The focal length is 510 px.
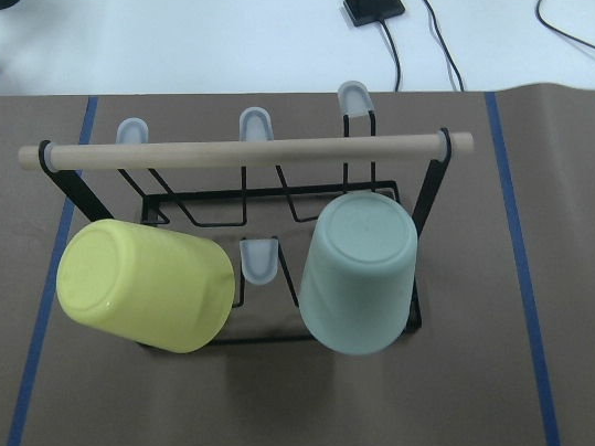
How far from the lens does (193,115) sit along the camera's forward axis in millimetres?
510

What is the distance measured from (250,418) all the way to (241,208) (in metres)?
0.178

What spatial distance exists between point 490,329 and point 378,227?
18.8 cm

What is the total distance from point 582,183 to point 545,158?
0.039 m

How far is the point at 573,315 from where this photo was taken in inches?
16.37

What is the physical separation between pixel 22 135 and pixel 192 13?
311mm

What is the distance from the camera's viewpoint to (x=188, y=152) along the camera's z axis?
28.8 cm

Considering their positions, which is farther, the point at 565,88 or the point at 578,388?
the point at 565,88

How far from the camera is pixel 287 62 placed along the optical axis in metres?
0.667

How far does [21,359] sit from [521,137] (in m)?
0.482

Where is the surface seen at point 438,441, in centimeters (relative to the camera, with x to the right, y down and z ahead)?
(10.5, 16.3, 38.2)

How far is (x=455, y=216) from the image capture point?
0.455 meters

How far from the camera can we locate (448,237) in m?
0.448

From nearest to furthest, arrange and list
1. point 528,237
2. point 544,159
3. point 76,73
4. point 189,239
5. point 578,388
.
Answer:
point 189,239 → point 578,388 → point 528,237 → point 544,159 → point 76,73

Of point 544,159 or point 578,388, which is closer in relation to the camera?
point 578,388

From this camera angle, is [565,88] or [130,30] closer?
[565,88]

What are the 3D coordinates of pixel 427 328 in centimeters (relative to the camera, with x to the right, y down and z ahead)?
(10.6, 8.6, 41.7)

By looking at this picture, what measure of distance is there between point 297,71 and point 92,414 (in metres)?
0.460

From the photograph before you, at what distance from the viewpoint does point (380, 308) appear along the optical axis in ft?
0.979

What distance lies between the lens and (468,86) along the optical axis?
64.2 cm

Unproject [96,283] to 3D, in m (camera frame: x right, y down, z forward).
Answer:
(-0.107, 0.032, 0.275)

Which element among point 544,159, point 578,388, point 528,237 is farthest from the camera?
point 544,159

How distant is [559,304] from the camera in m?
0.420
